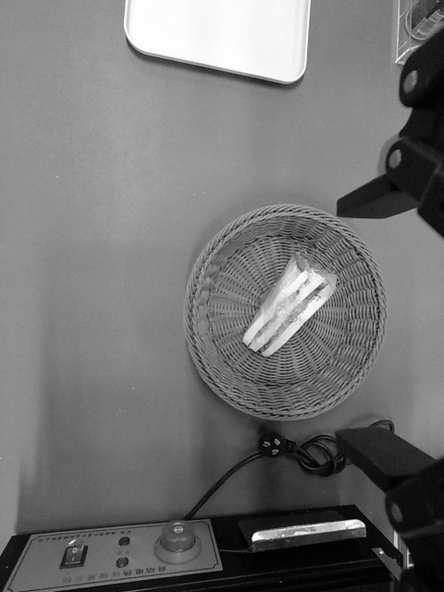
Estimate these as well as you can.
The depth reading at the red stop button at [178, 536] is 0.433 m.
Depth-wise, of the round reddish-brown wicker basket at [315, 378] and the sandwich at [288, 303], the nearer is the sandwich.
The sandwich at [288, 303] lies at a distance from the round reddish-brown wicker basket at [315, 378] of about 0.153 m.
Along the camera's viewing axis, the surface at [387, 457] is 0.121 m out.
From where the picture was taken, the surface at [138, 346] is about 0.496 m away.
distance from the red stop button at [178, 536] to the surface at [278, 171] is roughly 0.509 m
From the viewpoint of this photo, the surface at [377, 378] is 0.571 m away.
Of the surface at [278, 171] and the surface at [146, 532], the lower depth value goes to the surface at [146, 532].
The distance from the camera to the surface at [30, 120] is 0.469 m.
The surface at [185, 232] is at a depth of 0.510 m.
